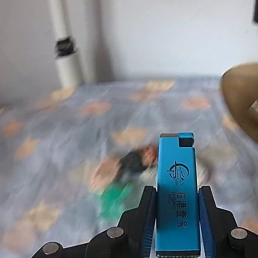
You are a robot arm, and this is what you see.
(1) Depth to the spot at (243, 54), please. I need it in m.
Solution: Approx. 0.420m
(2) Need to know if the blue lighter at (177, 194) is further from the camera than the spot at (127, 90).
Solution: No
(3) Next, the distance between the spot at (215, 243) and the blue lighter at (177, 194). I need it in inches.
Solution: Approx. 1.8in
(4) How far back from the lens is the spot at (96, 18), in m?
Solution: Approx. 0.389m
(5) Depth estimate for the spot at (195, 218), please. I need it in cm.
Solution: Approx. 10.1cm
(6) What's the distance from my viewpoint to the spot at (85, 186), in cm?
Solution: Approx. 27.5cm
